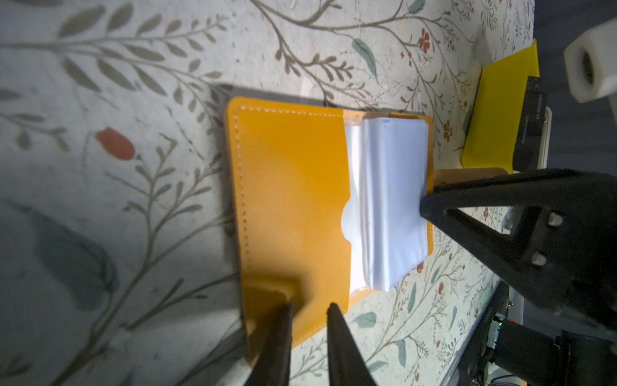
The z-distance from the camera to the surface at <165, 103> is 7 cm.
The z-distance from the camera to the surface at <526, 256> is 12 cm.
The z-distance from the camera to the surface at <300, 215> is 10 cm.
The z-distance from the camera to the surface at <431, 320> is 21 cm.
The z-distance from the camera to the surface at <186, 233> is 7 cm.
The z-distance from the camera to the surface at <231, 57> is 8 cm.
